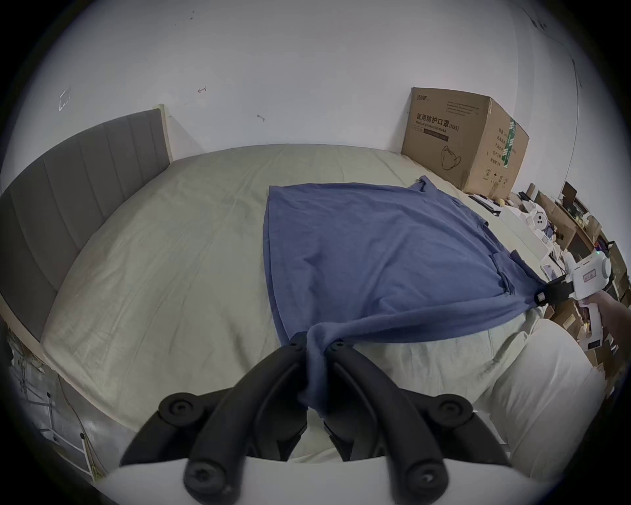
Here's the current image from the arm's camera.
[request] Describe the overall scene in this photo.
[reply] A black gripper in the foreground holds one part of a piece of blue fabric spread over a bed with a pale sheet, while another gripper holds it at the right. A padded headboard stands on the left and a cardboard box sits at the far edge of the bed against a plain wall. Assorted clutter is visible on the right.
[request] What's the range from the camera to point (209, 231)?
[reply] roughly 0.319 m
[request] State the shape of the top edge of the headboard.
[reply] Gently curved
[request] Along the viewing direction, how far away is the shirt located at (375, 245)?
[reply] roughly 0.305 m
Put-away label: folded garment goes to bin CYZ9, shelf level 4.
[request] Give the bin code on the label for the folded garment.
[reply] CYZ9
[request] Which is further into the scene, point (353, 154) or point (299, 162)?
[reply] point (353, 154)
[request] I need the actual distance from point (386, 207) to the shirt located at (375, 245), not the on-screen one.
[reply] roughly 0.157 m
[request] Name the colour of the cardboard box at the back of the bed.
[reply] The cardboard box is brown.
